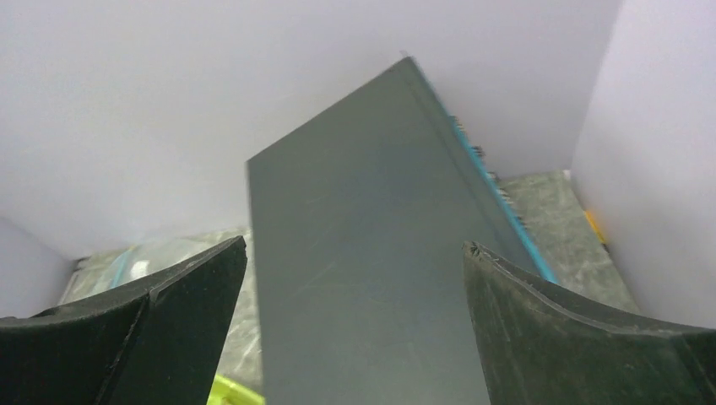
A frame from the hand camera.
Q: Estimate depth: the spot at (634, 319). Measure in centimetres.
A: 7.1 cm
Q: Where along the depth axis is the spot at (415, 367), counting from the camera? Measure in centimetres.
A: 29.9 cm
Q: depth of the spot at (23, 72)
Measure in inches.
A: 21.2 in
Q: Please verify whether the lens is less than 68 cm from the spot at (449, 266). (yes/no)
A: yes
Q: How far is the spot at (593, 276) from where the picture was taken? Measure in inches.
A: 23.8 in
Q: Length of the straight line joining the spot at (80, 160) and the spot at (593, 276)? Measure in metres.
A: 0.931 m
